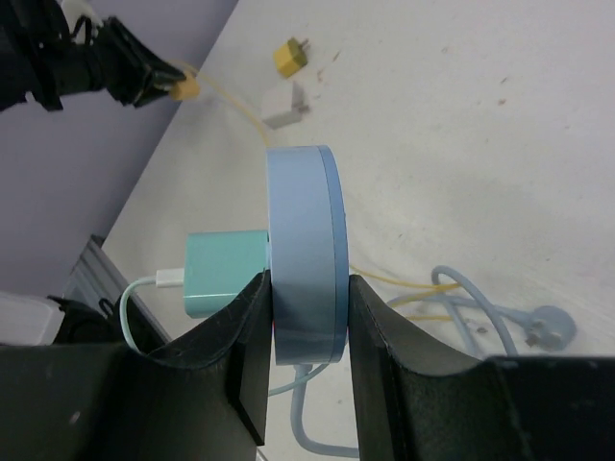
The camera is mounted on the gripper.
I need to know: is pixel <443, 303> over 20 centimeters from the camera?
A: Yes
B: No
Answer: A
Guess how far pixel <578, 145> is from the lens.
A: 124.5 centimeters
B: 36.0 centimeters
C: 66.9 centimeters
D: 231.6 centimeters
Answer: B
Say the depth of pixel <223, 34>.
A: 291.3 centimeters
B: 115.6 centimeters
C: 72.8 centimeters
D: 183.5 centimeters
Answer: C
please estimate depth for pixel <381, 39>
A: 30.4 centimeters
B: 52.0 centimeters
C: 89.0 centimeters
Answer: B
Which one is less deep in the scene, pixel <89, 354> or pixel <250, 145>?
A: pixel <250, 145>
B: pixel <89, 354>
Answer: B
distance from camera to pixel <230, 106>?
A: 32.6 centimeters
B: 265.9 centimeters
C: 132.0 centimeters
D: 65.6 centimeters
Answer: D
